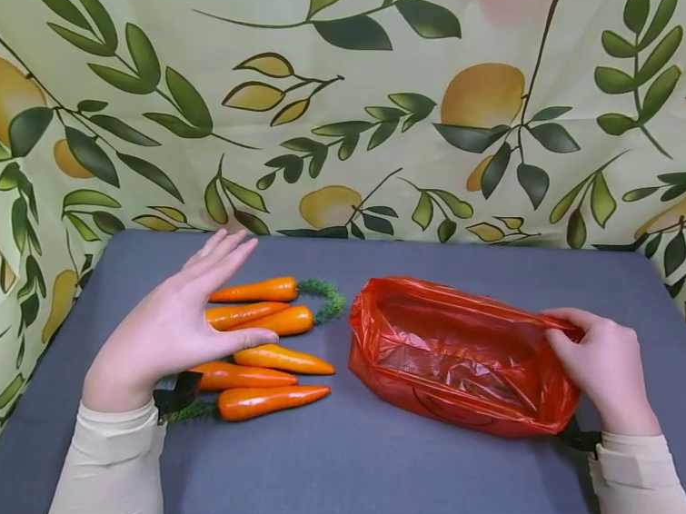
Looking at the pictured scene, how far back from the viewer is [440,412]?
0.549 meters

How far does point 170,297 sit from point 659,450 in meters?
0.521

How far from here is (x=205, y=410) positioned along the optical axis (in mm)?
554

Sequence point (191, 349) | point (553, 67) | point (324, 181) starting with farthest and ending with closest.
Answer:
point (324, 181)
point (553, 67)
point (191, 349)

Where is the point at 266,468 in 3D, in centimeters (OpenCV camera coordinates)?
(-9.5, 29.3, 52.4)

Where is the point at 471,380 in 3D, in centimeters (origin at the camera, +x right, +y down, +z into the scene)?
(18.4, 19.7, 60.4)

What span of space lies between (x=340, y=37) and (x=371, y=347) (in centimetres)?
40.9

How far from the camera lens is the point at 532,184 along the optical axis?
67.3 centimetres

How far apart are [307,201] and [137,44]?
13.31 inches

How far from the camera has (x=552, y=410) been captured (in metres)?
0.508

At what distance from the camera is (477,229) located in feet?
2.565

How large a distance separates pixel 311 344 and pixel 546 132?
18.93 inches

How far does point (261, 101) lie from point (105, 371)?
1.243ft

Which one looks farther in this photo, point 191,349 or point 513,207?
point 513,207

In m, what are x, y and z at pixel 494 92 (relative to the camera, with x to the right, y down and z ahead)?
(0.187, -0.224, 0.516)

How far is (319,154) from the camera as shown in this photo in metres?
0.618

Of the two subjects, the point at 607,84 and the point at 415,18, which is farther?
the point at 607,84

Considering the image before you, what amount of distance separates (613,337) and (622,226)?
331 mm

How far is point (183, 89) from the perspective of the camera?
520mm

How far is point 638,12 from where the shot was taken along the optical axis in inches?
17.91

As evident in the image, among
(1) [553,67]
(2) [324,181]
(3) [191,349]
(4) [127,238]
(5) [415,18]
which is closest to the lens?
(3) [191,349]

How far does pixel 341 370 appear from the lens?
0.615 meters
